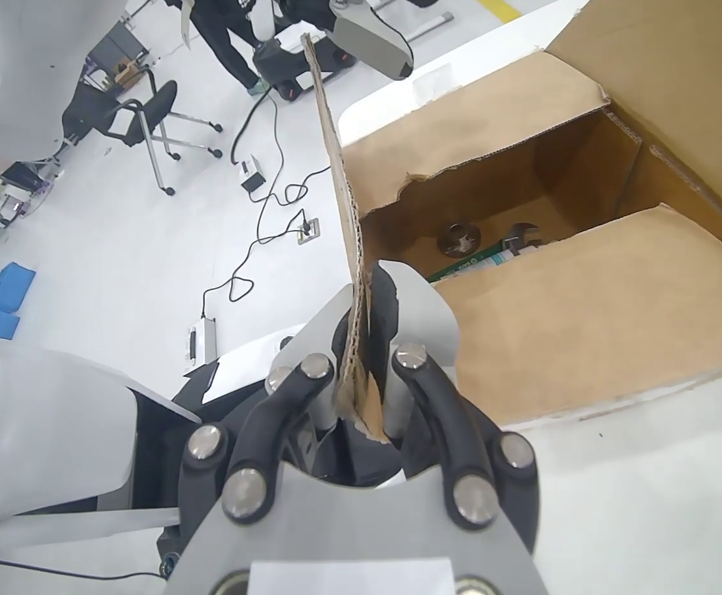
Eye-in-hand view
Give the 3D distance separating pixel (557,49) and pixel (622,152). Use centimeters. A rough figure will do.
about 13cm

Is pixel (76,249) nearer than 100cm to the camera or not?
no

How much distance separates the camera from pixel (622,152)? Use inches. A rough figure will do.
about 8in

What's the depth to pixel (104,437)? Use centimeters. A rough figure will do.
about 38cm

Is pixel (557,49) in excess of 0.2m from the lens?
yes

